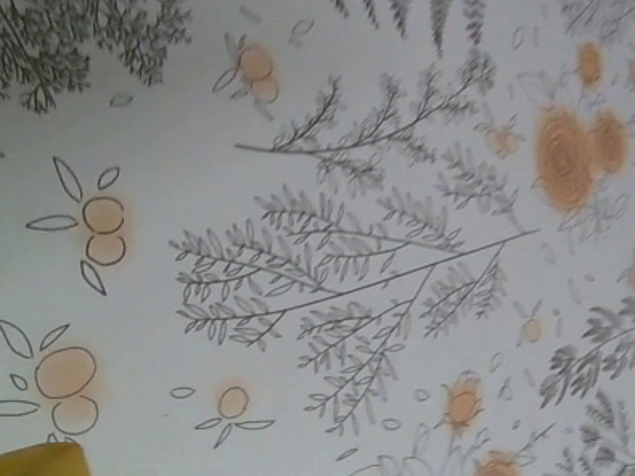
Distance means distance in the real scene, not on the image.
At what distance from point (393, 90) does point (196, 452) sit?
12.8cm

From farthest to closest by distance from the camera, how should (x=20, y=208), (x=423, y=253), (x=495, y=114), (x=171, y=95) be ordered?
(x=495, y=114) → (x=423, y=253) → (x=171, y=95) → (x=20, y=208)

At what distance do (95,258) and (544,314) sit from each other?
0.579 feet

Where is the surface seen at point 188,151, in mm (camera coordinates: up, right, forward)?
(23, -33, 168)

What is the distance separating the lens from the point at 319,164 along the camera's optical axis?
0.191 m

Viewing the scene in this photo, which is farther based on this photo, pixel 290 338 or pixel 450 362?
pixel 450 362

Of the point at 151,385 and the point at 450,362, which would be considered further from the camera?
the point at 450,362

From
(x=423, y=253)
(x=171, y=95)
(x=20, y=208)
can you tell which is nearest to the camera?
(x=20, y=208)

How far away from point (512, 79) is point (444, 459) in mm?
150

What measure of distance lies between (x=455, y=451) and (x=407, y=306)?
2.18 inches

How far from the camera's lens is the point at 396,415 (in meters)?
0.201

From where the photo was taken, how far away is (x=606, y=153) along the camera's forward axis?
0.945 ft

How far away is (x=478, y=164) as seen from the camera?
0.765 ft

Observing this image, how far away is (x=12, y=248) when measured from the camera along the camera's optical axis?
0.143 meters

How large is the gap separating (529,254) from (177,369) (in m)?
0.150

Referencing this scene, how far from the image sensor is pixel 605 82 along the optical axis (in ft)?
0.957

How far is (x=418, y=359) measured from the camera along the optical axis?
208mm

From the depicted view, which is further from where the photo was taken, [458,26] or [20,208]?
[458,26]

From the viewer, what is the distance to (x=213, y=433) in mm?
166

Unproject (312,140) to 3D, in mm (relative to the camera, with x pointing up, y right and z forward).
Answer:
(29, -1, 191)

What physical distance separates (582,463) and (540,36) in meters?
0.186

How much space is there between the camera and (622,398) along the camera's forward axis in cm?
28.0

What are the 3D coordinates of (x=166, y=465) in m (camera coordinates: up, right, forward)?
(-0.056, -0.037, 0.158)
